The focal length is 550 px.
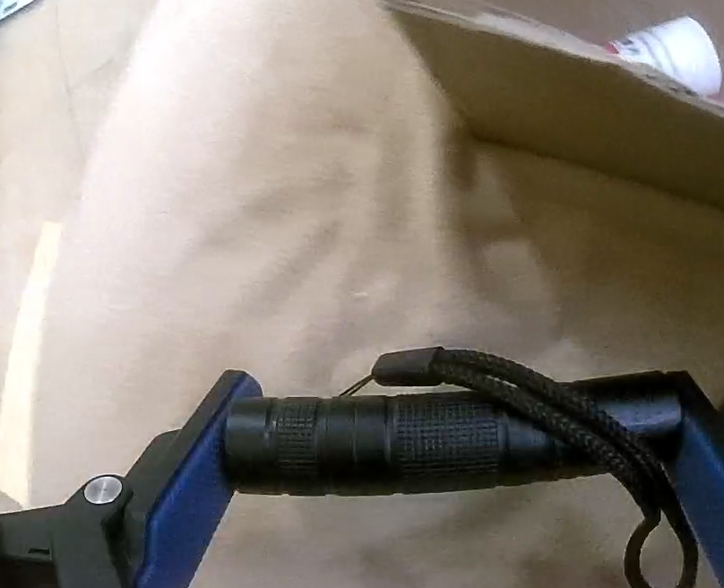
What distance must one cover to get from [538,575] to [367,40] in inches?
7.12

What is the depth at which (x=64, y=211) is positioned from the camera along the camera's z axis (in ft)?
2.753

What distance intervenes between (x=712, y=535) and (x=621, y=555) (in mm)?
65

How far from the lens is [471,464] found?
92mm

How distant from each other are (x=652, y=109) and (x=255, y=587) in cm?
16.1

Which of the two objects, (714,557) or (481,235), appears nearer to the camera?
(714,557)

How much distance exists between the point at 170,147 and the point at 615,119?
0.158 meters

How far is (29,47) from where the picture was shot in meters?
0.993

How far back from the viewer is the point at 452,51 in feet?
0.308

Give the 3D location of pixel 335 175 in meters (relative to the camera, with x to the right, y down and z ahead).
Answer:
(-0.009, -0.037, 0.173)

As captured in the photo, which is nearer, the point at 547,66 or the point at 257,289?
the point at 547,66

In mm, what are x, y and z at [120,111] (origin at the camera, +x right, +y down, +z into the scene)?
(-104, -72, 208)

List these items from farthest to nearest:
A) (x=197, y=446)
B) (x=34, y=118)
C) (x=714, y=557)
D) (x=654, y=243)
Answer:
1. (x=34, y=118)
2. (x=654, y=243)
3. (x=197, y=446)
4. (x=714, y=557)

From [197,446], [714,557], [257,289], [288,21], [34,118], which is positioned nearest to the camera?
[714,557]

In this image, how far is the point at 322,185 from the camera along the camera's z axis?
174mm

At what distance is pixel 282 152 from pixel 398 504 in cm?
11.6

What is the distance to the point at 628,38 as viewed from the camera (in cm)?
13.5

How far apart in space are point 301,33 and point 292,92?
2.7 centimetres

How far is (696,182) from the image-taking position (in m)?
0.118

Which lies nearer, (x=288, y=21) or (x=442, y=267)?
(x=442, y=267)

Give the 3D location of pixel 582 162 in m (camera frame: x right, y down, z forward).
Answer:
(0.064, -0.038, 0.148)

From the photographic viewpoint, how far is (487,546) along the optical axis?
137mm

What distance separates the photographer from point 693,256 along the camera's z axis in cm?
13.9
